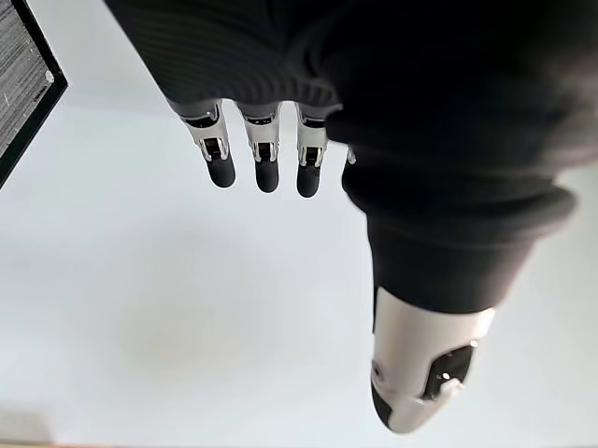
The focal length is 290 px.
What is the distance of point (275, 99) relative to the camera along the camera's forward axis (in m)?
0.080

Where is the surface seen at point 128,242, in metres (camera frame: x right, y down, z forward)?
(-0.350, 0.003, 0.581)

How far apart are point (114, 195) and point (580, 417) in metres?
1.018

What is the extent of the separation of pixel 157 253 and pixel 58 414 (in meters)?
0.289

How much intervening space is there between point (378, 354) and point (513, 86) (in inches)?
2.75

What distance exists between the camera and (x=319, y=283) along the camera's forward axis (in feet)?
2.023

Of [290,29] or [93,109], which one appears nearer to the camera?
[290,29]

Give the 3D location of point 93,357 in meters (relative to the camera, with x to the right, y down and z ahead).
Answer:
(-0.347, 0.191, 0.481)

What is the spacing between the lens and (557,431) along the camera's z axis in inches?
20.25

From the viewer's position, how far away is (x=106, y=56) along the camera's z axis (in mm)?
658

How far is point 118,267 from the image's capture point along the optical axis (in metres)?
0.554

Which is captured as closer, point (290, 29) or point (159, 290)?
point (290, 29)

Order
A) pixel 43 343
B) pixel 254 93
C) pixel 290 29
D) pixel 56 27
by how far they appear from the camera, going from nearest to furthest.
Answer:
pixel 290 29
pixel 254 93
pixel 43 343
pixel 56 27

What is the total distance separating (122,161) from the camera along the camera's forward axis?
0.667m

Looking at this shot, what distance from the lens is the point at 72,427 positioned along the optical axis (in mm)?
433

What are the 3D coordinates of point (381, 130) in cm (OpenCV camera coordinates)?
(1.3, -1.8, 4.8)

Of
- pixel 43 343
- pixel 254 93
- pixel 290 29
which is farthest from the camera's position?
pixel 43 343

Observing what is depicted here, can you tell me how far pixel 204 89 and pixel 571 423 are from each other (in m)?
0.781

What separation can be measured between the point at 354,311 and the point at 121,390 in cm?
42.6

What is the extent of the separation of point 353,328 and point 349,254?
0.538 feet

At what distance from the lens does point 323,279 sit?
2.041ft

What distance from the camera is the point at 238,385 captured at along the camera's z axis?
0.501m

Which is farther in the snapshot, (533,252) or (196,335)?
(533,252)
